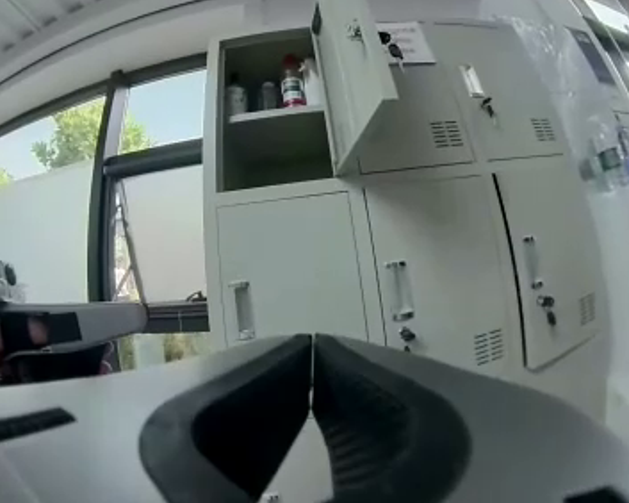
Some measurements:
How far away from the viewer does the spot at pixel 346,284 sit (centimetres)?

roughly 49.2 centimetres

Which object, the spot at pixel 91,241 or the spot at pixel 449,239, has more distance to the camera?

the spot at pixel 91,241

Given the spot at pixel 396,40 and the spot at pixel 89,164, return the one farther from the camera.

the spot at pixel 89,164

I'd like the distance from the camera to the spot at pixel 104,107. (in centimetres)

roughly 123.0 centimetres

What distance separates the spot at pixel 109,84 from the camera (centimetres)?

roughly 124.7 centimetres

What's the 3D distance the spot at pixel 104,107 to the spot at pixel 89,164 (centimetres)?

roughly 36.3 centimetres

How far from the spot at pixel 346,284 is the spot at pixel 109,84 (centimetres)?

roughly 189.9 centimetres

